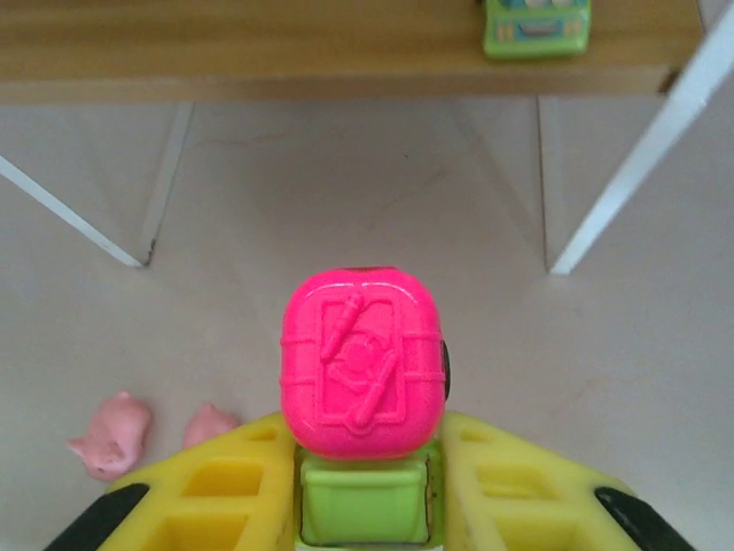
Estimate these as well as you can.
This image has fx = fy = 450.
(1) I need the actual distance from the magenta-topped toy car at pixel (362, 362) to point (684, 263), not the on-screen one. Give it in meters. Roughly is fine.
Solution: 0.29 meters
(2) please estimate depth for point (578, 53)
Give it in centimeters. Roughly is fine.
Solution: 14 centimeters
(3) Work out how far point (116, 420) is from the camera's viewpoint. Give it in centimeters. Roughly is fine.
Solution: 25 centimeters
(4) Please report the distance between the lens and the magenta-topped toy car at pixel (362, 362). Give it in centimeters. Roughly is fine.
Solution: 7 centimeters
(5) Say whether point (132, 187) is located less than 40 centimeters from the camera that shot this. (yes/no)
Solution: Yes
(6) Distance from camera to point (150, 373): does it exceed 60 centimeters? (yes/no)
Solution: No
